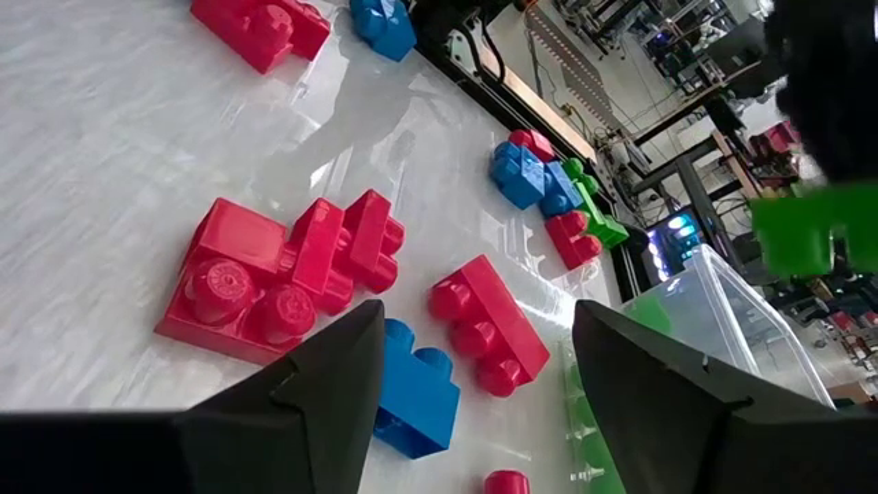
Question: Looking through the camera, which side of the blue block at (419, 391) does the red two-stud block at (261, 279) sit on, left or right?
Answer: Left

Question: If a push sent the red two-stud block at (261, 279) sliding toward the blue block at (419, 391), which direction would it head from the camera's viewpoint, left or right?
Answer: Right

